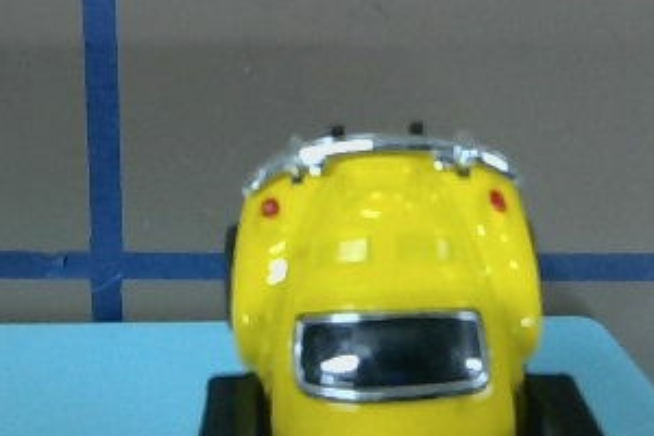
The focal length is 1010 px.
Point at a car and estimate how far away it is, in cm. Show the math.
Pixel: (386, 312)
Edge pixels: (243, 359), (526, 359)
Span in pixels = 526 - 243 = 283 px
Actual span ≈ 4.2 cm
Distance = focal length × actual span / span in pixels = 1010 × 4.2 / 283 = 15.0 cm
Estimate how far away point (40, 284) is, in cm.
32.8
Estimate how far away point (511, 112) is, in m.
0.316
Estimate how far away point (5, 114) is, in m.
0.311
